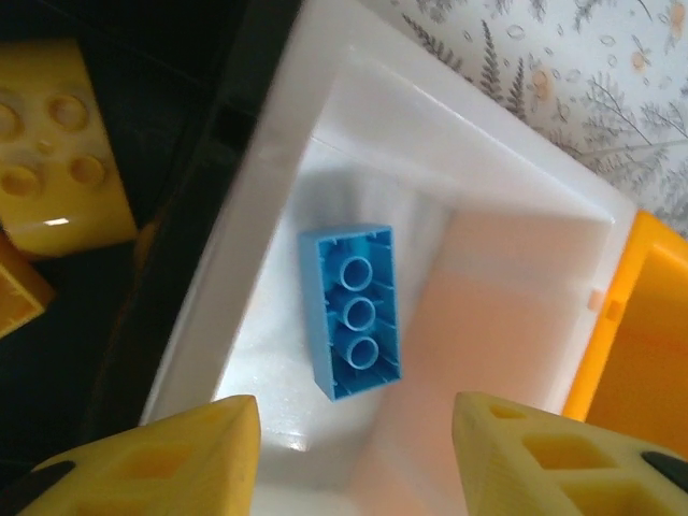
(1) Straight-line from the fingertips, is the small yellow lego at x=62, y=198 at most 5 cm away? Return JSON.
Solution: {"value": false}
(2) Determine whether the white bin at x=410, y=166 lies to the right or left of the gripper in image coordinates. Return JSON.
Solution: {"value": "right"}
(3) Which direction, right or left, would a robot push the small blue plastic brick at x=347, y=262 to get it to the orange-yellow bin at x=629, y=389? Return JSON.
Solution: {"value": "right"}
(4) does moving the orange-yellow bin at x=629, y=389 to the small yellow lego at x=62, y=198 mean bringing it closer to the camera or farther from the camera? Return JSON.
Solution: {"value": "closer"}
